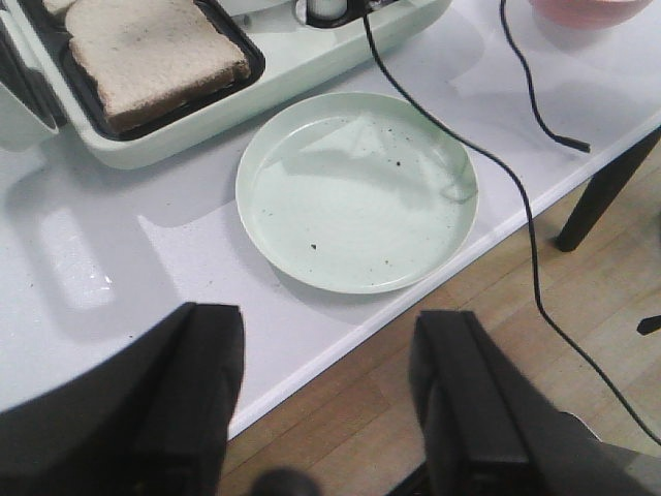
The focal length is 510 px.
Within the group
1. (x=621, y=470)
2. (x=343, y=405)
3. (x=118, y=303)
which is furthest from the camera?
(x=343, y=405)

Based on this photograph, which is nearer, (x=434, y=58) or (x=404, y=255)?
(x=404, y=255)

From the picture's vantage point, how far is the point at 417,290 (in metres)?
0.36

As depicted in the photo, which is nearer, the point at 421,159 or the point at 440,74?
the point at 421,159

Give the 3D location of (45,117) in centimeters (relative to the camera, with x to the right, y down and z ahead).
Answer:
(-17.9, -6.7, 32.0)

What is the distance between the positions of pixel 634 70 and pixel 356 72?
0.26 metres

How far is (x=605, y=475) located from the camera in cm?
6.8

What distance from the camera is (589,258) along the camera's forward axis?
125.1cm

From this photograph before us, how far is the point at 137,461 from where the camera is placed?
7.6 cm

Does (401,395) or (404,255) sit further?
(401,395)

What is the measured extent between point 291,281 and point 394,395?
805 mm

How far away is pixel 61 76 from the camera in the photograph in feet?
1.25

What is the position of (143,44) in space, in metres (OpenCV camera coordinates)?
(-0.138, -0.132, 0.374)

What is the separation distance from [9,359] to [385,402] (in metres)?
0.86

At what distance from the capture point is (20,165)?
0.42 metres

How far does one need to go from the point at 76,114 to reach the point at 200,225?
0.382 ft

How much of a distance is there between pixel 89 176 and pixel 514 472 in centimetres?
41.4

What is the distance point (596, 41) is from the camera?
1.623ft

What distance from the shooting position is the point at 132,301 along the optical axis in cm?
36.3

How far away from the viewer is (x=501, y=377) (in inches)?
3.50

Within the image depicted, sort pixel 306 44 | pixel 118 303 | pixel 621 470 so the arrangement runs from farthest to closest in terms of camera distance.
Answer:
pixel 306 44 > pixel 118 303 > pixel 621 470

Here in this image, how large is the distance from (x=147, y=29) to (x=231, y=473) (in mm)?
901

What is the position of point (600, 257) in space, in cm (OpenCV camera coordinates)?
(66.0, 8.0, 125.2)
